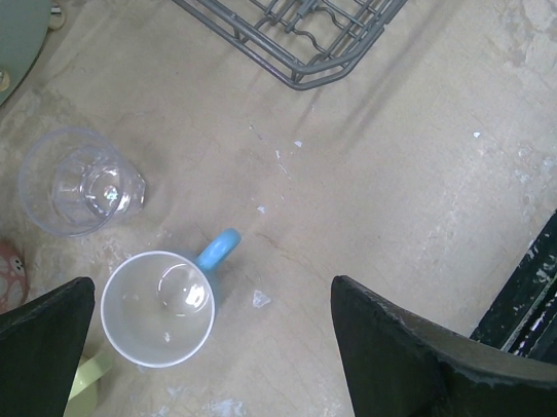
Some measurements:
Measured against the claw, the light blue mug at [156, 309] lies left.
Counting only the direction the gripper points, the light blue mug at [156, 309] is ahead of the jaw tips by 0.112 m.
